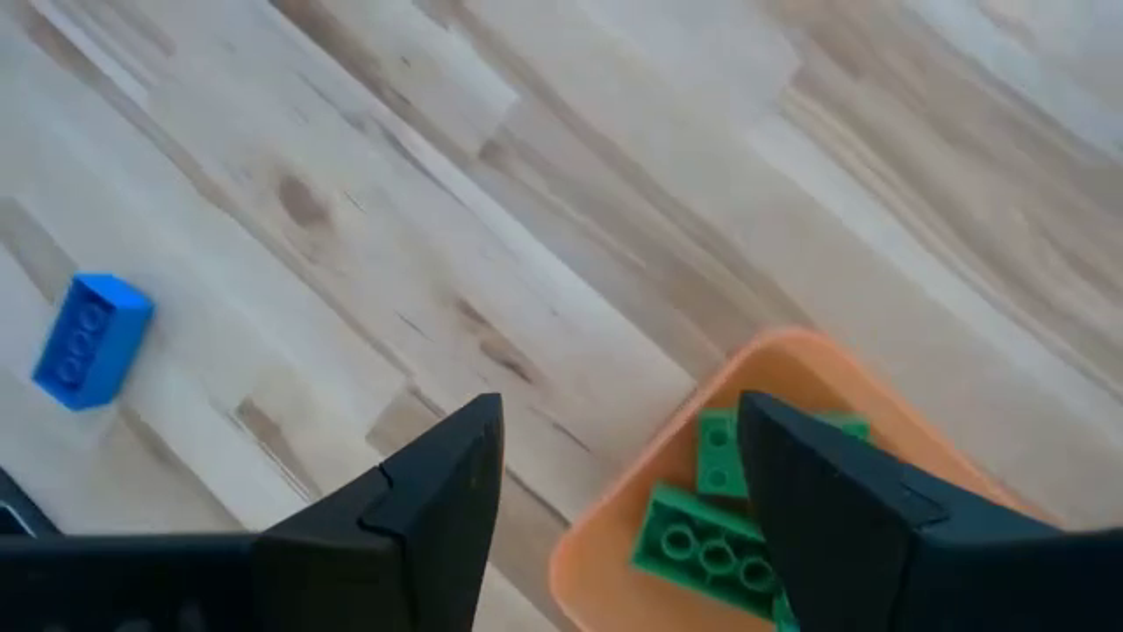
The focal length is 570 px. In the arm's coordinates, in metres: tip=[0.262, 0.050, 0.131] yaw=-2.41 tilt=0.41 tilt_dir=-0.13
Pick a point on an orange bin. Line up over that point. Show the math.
Orange bin: pixel (609, 559)
Going straight down, the gripper lands at: (686, 343)
Gap right in the image ≈ -0.031 m
Gap up in the image ≈ -0.099 m
Image right, in the arm's axes = (cos(yaw), sin(yaw)) = (cos(-2.41), sin(-2.41)) = (-0.744, -0.668)
Image up, in the arm's axes = (-sin(yaw), cos(yaw)) = (0.668, -0.744)
Move = gap right × image right + gap up × image up = -0.031 × (-0.744, -0.668) + (-0.099) × (0.668, -0.744) = (-0.043, 0.094) m
Goal = tip + move = (0.262, 0.050) + (-0.043, 0.094) = (0.219, 0.144) m
Distance to move = √((-0.043)² + 0.094²) = 0.103 m
Lined up to begin with (within 0.02 m)? 0.103 ≥ 0.02, so no
